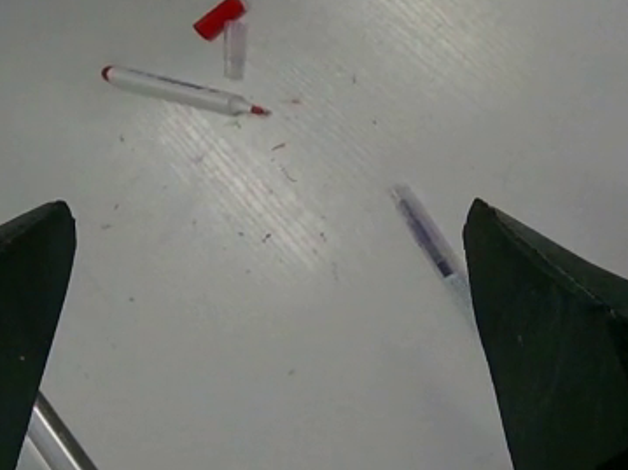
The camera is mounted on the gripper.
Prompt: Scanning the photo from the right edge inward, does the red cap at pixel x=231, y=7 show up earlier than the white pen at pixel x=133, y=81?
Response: yes

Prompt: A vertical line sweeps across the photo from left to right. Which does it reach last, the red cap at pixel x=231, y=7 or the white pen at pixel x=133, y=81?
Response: the red cap

